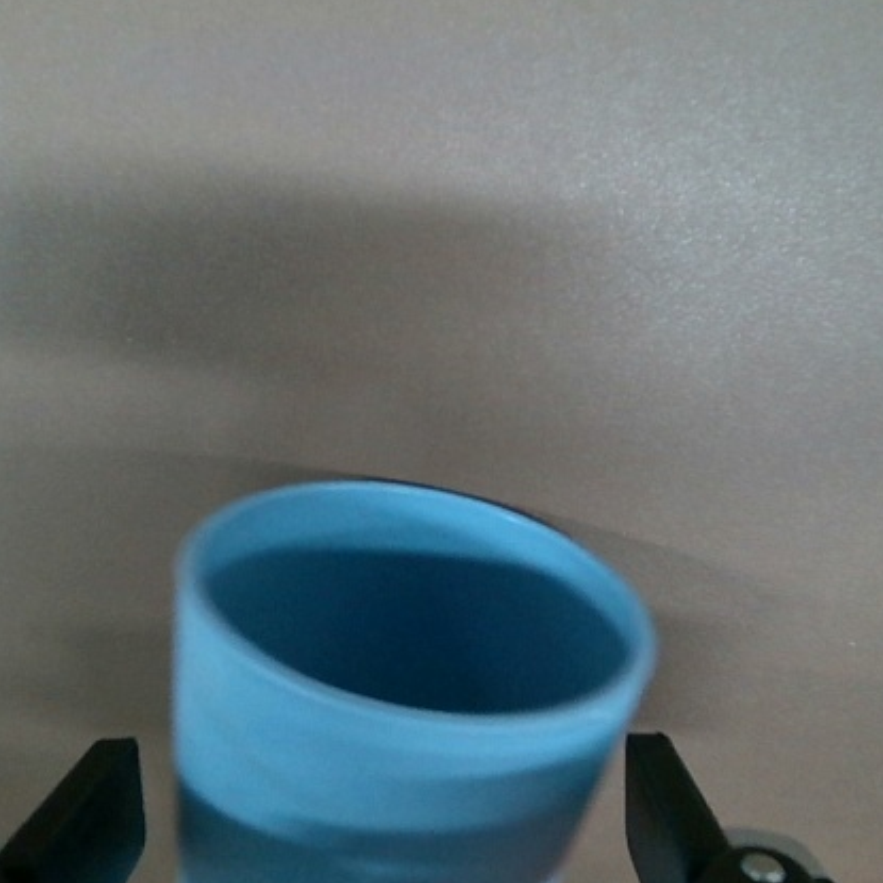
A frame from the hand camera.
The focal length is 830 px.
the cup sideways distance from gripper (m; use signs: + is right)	0.006
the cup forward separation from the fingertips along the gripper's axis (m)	0.011
